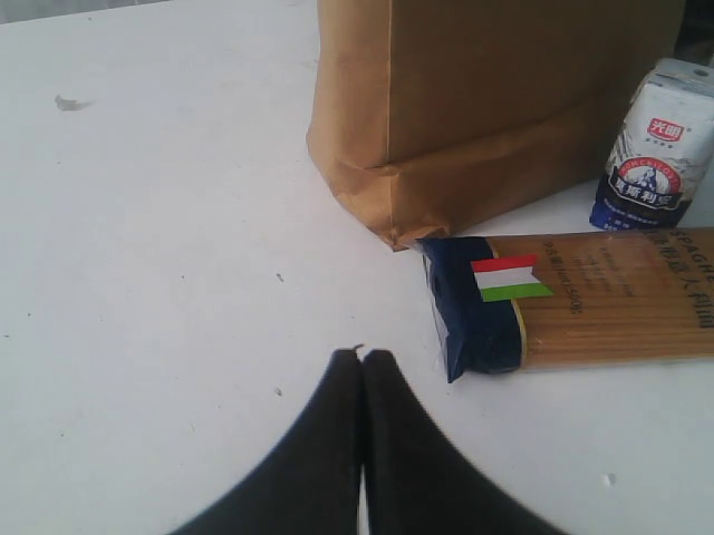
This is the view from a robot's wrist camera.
Which of the two, the point at [362, 247] or the point at [517, 42], is further from the camera? point at [362, 247]
the depth at the spaghetti packet near [579, 297]? Report lengths in cm. 28.0
Under 20 centimetres from the camera, the carton near [658, 145]? Write 1 for yes and 0 for no. 0
Of the point at [495, 431] and the point at [249, 321], which has the smaller depth? point at [495, 431]
Looking at this photo, is the point at [550, 410] farther from the camera than the point at [449, 185]? Write 1 for yes and 0 for no. 0
